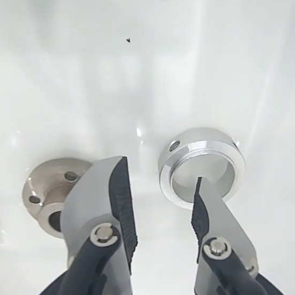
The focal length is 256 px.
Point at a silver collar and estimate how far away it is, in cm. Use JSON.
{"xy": [203, 139], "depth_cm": 13.5}
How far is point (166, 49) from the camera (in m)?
0.115
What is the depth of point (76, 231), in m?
0.098
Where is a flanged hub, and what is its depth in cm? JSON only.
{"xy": [44, 193], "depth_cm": 14.6}
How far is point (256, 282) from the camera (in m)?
0.079
